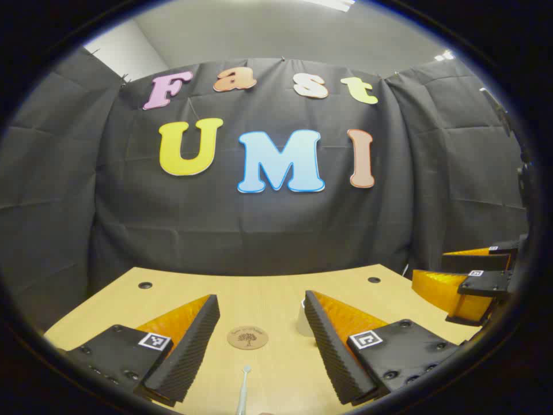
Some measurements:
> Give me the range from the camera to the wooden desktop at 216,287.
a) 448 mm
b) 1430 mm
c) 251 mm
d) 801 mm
a) 448 mm
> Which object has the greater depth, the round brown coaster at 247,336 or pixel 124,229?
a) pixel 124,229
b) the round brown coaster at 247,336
a) pixel 124,229
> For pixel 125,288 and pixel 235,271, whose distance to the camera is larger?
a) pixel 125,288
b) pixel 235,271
b) pixel 235,271
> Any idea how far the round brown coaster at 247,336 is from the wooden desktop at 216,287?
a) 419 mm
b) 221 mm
b) 221 mm
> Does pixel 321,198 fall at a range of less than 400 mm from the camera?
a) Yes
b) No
b) No
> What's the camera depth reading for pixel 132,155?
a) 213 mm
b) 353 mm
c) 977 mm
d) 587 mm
d) 587 mm
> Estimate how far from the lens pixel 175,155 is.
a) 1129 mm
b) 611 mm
b) 611 mm
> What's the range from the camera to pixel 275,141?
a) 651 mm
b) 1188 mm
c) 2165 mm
a) 651 mm
